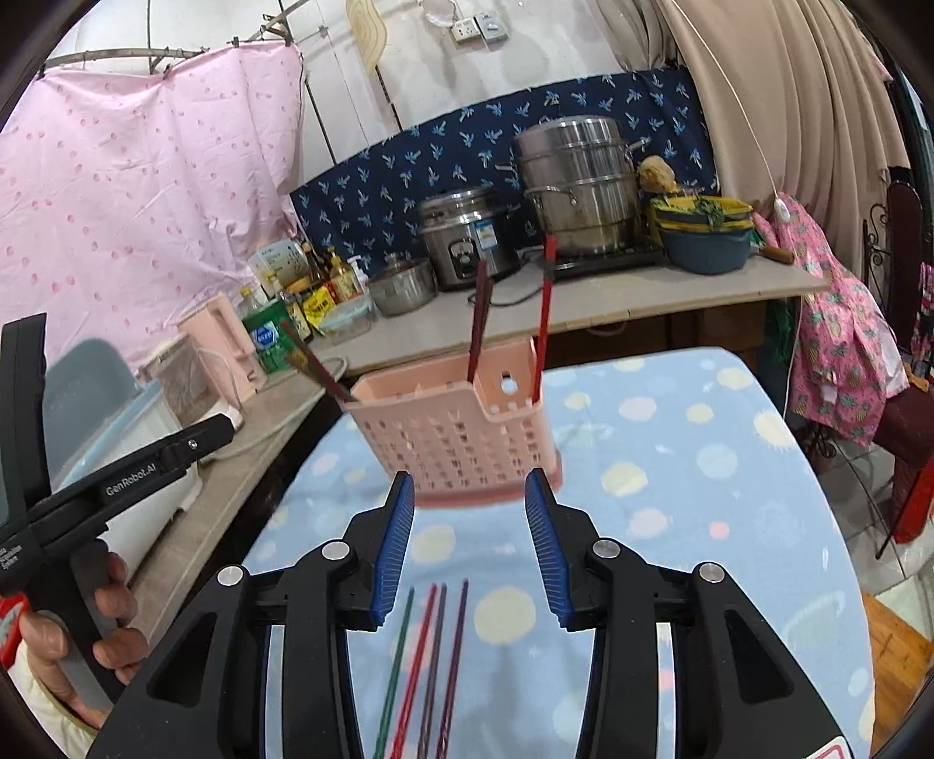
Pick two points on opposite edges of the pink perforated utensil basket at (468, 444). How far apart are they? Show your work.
Real size: about 15.8 cm
Edges: (435, 358), (469, 504)
Apparent size = sqrt((469 - 435)^2 + (504 - 358)^2) = 150 px
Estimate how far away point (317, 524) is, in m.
0.419
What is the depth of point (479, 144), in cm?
92.3
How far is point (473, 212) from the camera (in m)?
0.833
